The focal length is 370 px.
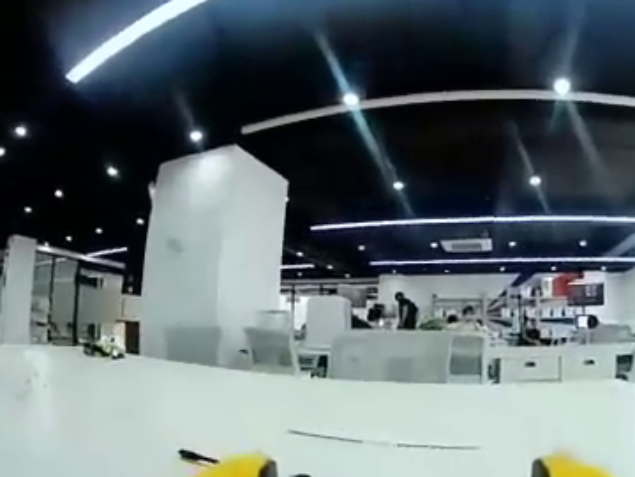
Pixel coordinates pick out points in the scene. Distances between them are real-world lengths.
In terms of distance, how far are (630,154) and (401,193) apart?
9.823 ft

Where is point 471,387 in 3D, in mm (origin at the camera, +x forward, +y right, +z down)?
(891, 412, 408)

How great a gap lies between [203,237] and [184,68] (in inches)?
58.98

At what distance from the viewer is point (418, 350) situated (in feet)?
3.70

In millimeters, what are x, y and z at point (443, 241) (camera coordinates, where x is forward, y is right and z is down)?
(5153, 1812, 24)

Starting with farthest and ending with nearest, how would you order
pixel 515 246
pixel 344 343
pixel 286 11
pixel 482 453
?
1. pixel 515 246
2. pixel 286 11
3. pixel 344 343
4. pixel 482 453

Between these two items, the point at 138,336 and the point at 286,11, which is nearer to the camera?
the point at 286,11

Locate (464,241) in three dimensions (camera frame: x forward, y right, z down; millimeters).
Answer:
(5059, 2109, 16)

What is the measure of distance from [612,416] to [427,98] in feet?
8.84

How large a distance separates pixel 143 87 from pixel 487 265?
4908mm

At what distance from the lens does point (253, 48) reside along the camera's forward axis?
2.67m

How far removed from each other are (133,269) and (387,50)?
315.4cm

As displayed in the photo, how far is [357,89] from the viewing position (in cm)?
313.5

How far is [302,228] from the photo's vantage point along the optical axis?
5914 mm

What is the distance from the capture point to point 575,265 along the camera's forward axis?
4.68 m

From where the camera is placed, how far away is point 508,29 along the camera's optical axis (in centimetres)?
210.9

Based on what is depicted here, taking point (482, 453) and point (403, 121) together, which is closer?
point (482, 453)

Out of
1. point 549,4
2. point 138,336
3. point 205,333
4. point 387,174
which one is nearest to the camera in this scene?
point 549,4

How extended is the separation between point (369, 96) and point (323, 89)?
0.42m

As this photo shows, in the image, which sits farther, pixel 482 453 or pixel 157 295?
pixel 157 295

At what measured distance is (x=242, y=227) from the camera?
338.4 cm

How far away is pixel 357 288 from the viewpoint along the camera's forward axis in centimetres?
548.5

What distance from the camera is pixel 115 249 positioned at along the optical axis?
621.4 centimetres
